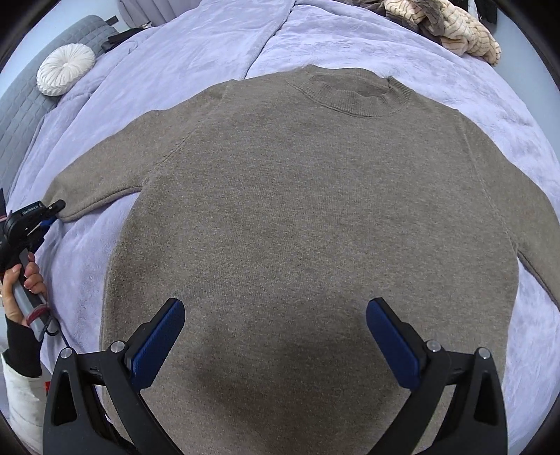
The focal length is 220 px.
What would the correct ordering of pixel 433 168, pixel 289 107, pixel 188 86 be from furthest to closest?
pixel 188 86 → pixel 289 107 → pixel 433 168

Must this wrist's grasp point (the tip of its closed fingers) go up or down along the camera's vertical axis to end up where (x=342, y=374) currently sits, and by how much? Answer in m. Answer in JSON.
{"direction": "down", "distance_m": 0.061}

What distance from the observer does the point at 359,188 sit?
169mm

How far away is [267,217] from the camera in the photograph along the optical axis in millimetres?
175

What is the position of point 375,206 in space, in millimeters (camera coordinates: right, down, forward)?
(84, -28, 163)

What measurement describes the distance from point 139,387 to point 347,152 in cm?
22.0

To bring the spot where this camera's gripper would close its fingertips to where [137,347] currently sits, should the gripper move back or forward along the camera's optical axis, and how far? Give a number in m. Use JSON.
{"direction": "back", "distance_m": 0.065}

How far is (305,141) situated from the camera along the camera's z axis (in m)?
0.190

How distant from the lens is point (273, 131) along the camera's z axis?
0.641 feet

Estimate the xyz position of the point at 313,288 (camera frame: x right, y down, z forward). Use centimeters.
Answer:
(2.9, 3.6, 15.3)

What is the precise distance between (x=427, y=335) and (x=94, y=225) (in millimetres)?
371

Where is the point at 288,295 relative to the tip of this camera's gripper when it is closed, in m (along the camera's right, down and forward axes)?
(0.009, 0.004, 0.025)

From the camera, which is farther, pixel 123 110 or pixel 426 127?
pixel 123 110

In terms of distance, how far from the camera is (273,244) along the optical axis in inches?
6.61

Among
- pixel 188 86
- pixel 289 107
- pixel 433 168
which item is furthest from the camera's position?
pixel 188 86

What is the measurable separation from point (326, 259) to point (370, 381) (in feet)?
0.335

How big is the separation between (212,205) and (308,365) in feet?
0.500

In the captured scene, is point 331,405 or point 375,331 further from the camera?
point 331,405

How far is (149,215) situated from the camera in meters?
0.179

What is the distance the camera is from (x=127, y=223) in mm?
169

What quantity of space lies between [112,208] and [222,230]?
160 mm

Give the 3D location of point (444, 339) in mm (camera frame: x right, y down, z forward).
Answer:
(137, 80, 119)

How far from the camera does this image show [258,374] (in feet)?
0.453

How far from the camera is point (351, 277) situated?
15.0cm

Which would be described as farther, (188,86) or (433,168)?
(188,86)

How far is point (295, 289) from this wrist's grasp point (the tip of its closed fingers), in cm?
2.9

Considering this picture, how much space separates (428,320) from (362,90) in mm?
255
